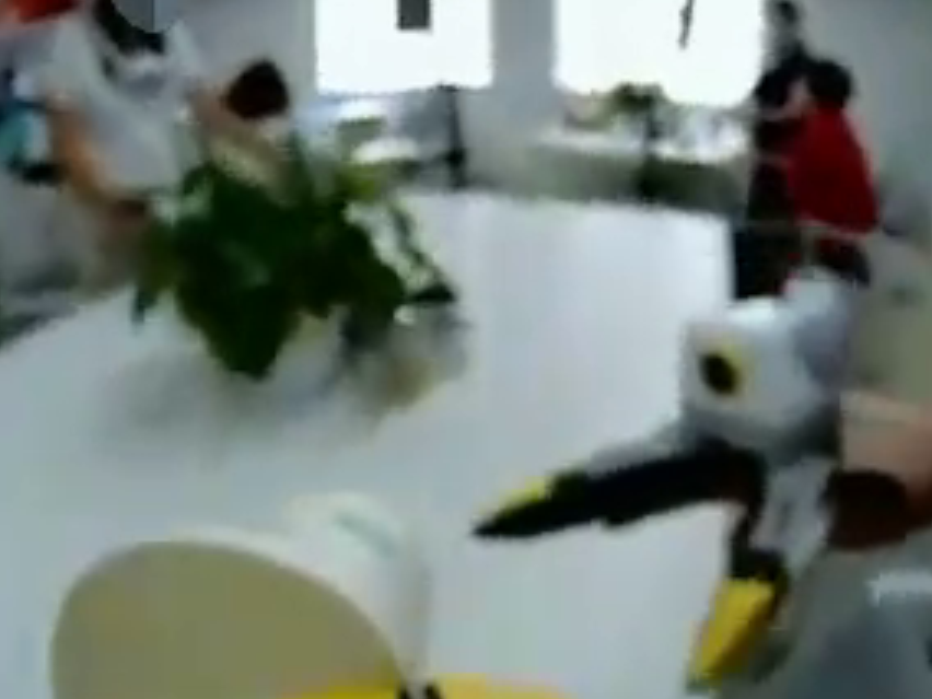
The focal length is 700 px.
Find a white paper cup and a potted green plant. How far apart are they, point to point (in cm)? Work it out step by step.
White paper cup: pixel (201, 628), depth ≈ 10.2 cm
Potted green plant: pixel (303, 244), depth ≈ 80.9 cm
Offset across the image ≈ 21.3 cm
Depth offset = 80.9 − 10.2 = 70.7 cm
Distance = √(offset across the image² + depth offset²) = √(21.3² + 70.7²) = 73.8 cm
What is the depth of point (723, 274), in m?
1.368
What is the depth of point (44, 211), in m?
2.465
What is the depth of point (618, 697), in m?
0.479
